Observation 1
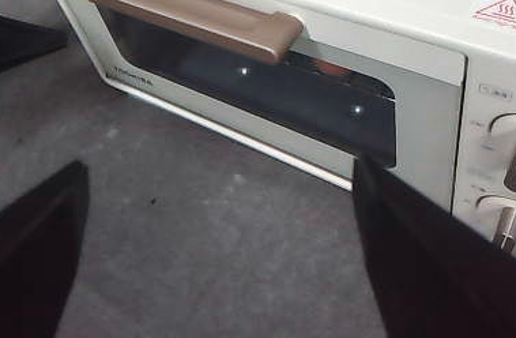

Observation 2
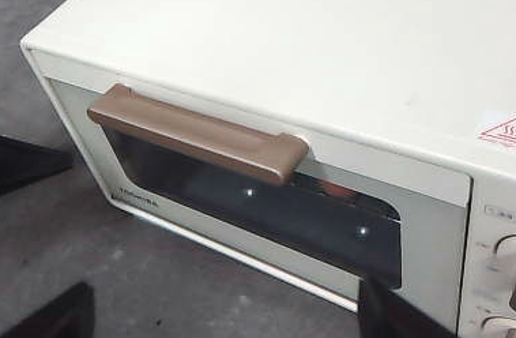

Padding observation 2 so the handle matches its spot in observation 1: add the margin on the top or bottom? Bottom
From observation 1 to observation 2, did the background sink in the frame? Yes
